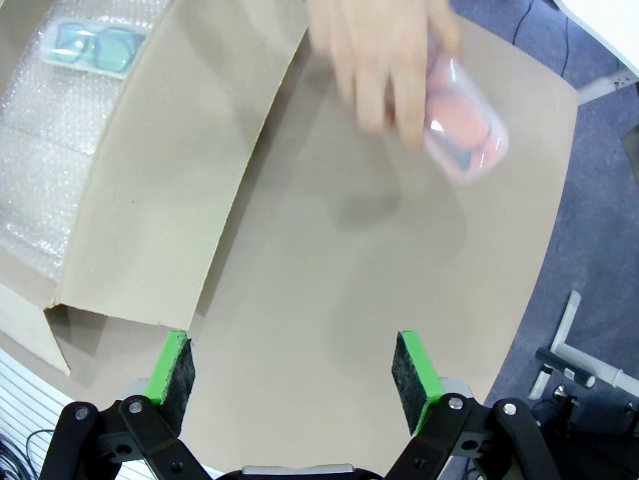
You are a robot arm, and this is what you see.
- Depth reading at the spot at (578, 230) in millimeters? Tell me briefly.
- Roughly 1217 mm.
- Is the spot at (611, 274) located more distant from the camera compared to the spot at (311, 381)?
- yep
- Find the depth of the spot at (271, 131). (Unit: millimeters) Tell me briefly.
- Maybe 341 mm.
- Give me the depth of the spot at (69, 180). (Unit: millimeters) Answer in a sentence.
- The camera is 326 mm from the spot at (69, 180).
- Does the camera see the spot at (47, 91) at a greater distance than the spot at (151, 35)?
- yep
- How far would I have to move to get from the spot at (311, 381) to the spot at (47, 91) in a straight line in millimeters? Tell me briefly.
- roughly 459 mm
